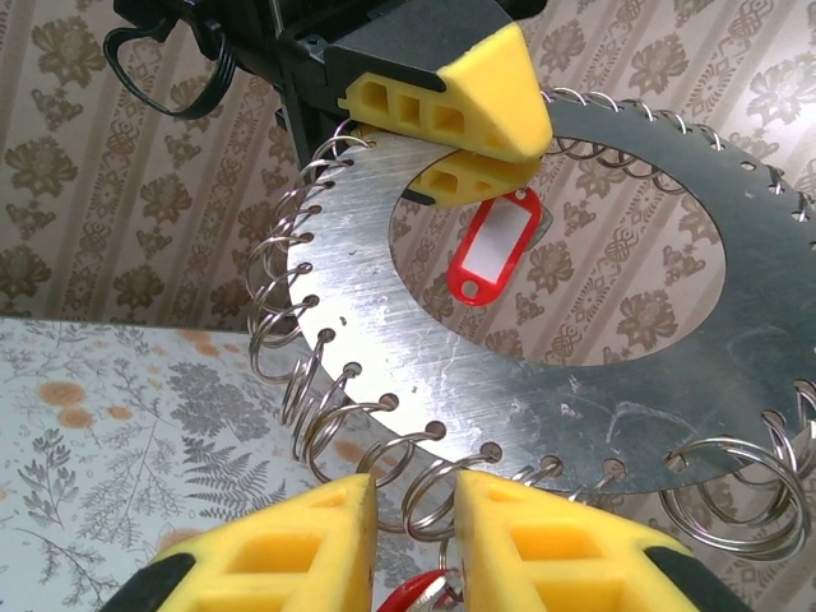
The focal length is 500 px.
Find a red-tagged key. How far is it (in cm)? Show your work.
Pixel: (491, 249)
Edge pixels: (462, 301), (525, 186)
Size in the image = √((525 - 462)² + (301 - 186)²) = 131 px
Physical size ≈ 4.7 cm
Distance from the camera = focal length × physical size / size in the image = 500 × 4.7 / 131 = 17.9 cm
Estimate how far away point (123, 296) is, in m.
0.704
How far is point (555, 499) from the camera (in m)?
0.076
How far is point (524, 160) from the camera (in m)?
0.150
